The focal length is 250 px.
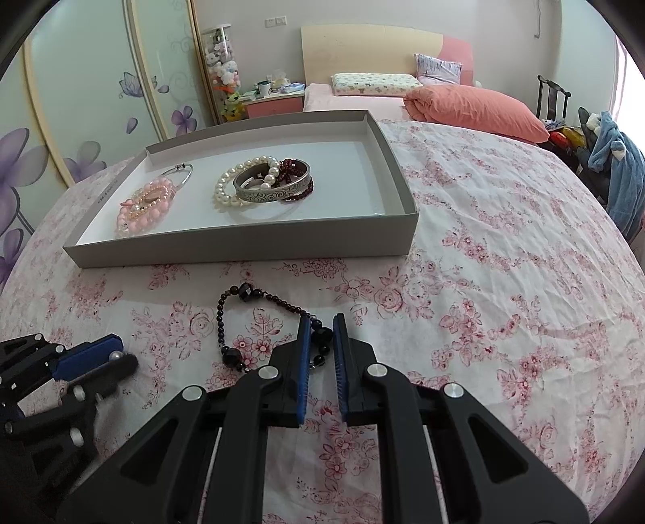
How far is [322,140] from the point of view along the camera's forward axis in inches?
10.63

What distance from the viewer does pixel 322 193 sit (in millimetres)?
202

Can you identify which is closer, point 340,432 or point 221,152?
point 340,432

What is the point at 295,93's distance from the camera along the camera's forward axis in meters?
1.52

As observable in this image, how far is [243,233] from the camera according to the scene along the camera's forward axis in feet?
0.45

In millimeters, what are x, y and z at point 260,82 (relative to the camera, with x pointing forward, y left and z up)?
(1625, 513, 1486)

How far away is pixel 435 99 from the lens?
2.680ft

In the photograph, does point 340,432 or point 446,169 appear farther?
point 446,169

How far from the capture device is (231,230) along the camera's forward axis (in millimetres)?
135

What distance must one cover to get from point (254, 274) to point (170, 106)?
1.80 m

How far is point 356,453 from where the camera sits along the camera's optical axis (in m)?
0.09

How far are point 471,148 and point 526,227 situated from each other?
155mm

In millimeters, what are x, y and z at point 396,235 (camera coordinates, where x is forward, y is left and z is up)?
(140, -43, 15)

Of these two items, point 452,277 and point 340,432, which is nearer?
point 340,432

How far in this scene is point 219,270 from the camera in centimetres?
15.9

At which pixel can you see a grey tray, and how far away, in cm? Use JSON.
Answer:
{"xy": [242, 252], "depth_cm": 15.0}

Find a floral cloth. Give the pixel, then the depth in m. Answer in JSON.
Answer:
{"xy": [504, 250], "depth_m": 0.152}

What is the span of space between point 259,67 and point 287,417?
2.32 meters

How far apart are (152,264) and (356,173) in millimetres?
195
